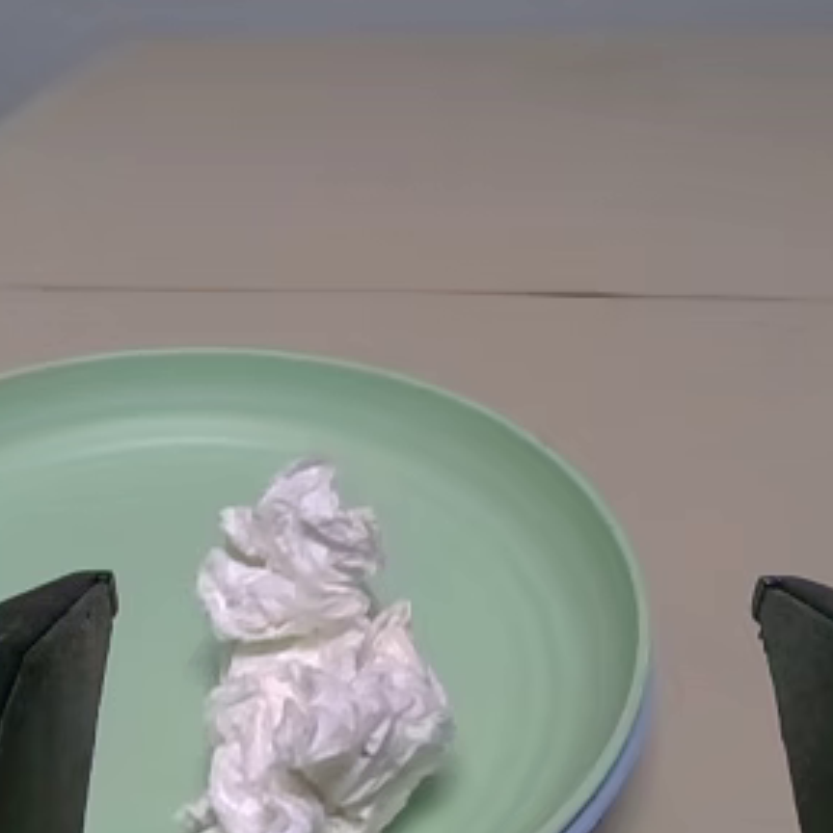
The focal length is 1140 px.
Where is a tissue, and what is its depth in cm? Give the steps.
Location: (331, 724)
Edges: (209, 697), (446, 747)
Apparent size = √((446 − 209)² + (747 − 697)²) = 242 px
Actual size ≈ 4.0 cm
Depth = focal length × actual size ÷ apparent size = 1140 × 4.0 ÷ 242 = 18.8 cm
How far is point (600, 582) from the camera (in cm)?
22.6
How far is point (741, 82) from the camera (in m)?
0.767
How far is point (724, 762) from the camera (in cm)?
22.0
